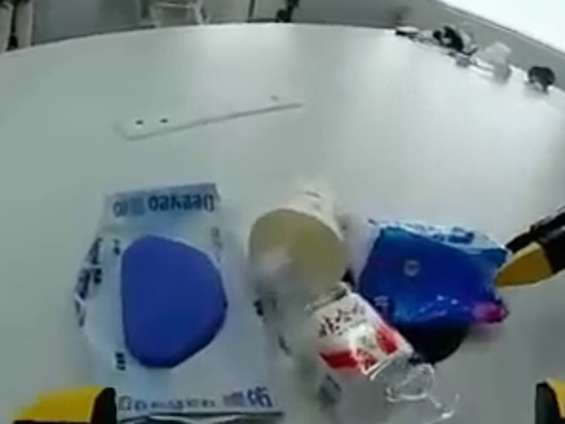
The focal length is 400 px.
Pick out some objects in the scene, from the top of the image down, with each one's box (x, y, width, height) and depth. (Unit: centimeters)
white power strip: [116, 94, 187, 45], 50.4 cm
white paper cup: [248, 187, 99, 113], 27.2 cm
blue and white package: [351, 220, 157, 107], 30.7 cm
dark blue oval object: [120, 235, 107, 134], 25.9 cm

